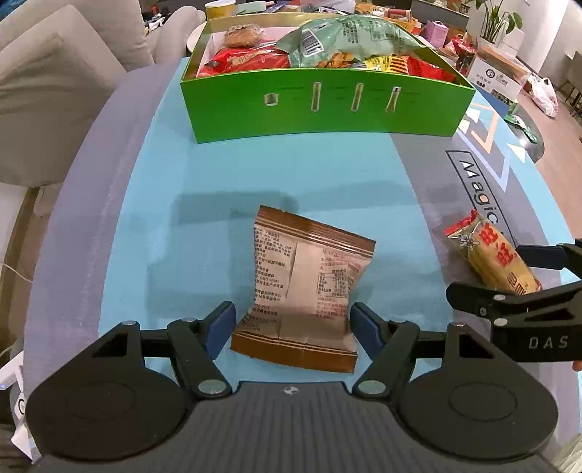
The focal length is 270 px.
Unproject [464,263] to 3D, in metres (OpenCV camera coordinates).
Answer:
(0.134, 0.015, 0.178)

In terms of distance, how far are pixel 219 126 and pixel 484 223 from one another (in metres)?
0.231

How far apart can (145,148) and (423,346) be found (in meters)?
0.273

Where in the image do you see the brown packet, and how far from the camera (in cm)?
(304,287), 14.5 cm

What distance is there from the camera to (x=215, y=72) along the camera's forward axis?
0.790 feet

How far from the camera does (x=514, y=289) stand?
5.62 inches

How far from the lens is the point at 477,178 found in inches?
8.70

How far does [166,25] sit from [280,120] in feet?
2.032

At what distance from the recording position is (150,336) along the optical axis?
0.275ft

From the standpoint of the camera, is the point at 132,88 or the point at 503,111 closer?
the point at 132,88

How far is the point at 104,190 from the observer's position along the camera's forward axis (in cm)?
20.6

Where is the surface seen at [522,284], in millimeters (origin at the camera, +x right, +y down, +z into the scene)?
(171, 30, 143)

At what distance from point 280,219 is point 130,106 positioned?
27.6cm

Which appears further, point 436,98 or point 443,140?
point 443,140

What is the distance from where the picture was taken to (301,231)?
6.13 inches

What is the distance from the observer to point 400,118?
0.225 metres

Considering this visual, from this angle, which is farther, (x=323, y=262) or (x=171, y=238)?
(x=171, y=238)

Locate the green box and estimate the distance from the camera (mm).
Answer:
[327,104], 208 mm

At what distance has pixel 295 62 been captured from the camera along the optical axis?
0.196 m
